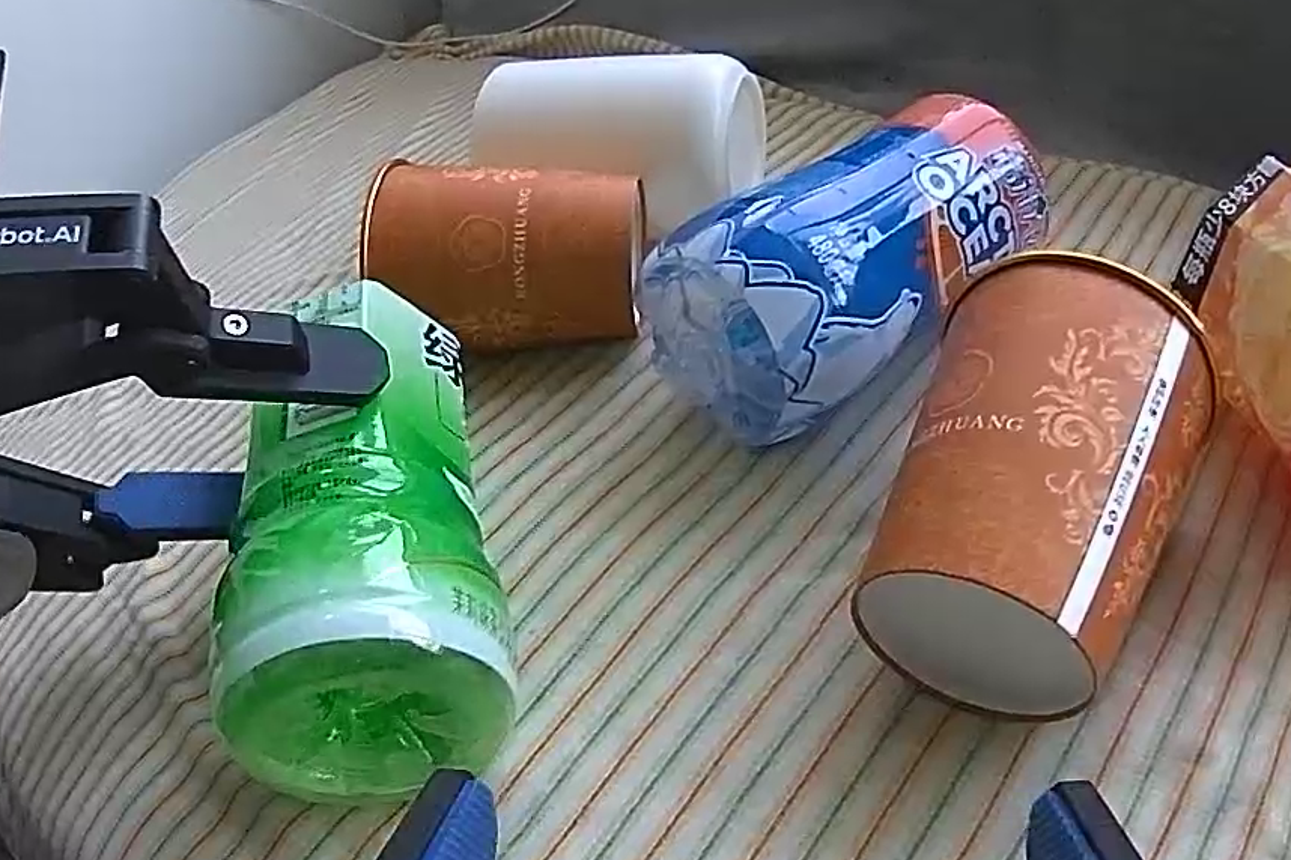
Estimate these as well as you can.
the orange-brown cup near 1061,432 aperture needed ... 5.6 cm.
